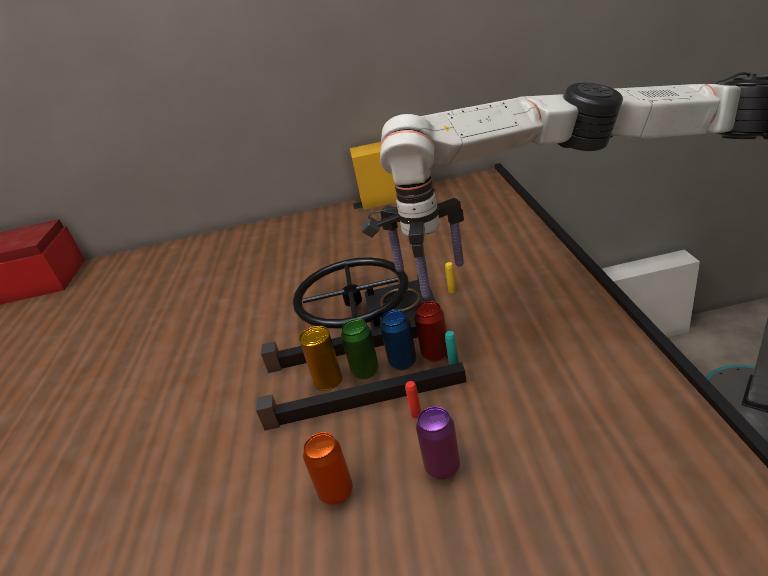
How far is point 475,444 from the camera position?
3.063 feet

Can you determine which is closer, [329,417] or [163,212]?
[329,417]

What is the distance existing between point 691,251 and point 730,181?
0.301 metres

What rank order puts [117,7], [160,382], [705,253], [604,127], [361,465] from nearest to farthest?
[361,465], [604,127], [160,382], [117,7], [705,253]

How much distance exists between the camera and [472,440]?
0.942m

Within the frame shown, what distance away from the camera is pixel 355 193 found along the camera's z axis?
1.889 meters

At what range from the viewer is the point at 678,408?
36.25 inches

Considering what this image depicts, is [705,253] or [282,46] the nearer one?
[282,46]

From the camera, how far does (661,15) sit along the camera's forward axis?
5.634 feet

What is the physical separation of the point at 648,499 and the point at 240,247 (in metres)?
1.341

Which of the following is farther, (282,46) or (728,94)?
(282,46)

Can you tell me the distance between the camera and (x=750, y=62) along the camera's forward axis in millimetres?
1836

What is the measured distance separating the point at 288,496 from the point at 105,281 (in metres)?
1.133

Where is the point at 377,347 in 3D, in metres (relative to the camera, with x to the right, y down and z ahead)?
(-0.014, 0.130, 1.199)

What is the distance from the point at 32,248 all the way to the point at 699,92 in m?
1.786

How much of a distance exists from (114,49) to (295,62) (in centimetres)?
51.0

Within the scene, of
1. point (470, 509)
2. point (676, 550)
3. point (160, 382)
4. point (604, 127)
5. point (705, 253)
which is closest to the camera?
point (676, 550)

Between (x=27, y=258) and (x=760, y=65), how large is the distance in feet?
8.006

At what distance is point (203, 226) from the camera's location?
6.156 ft

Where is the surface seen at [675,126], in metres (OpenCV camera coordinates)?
(0.567, -0.314, 1.064)

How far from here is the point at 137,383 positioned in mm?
1246

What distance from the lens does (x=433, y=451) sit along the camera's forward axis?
0.841 meters

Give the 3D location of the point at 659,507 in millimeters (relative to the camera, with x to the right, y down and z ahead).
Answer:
(394, 314, 783)
